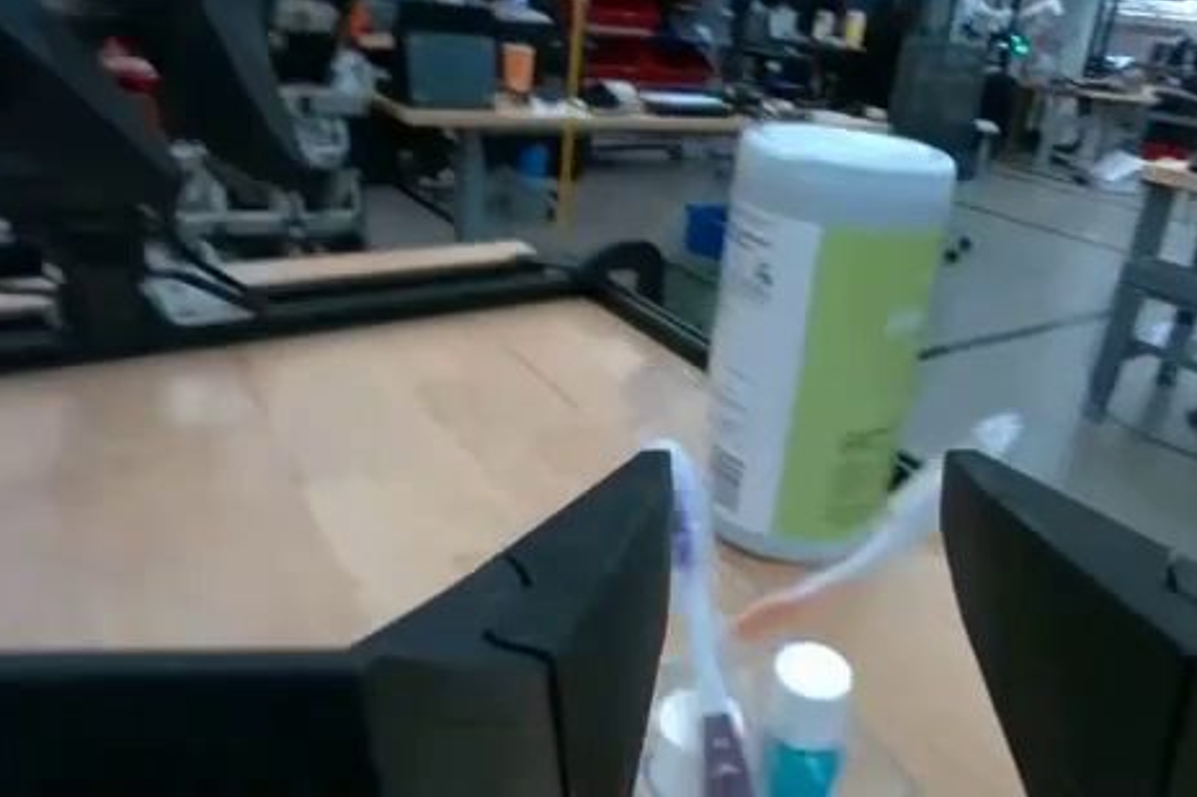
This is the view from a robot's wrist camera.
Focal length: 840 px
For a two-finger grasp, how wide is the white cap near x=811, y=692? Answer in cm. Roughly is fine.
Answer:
About 2 cm.
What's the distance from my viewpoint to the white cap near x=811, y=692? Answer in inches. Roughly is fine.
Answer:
About 9 in.
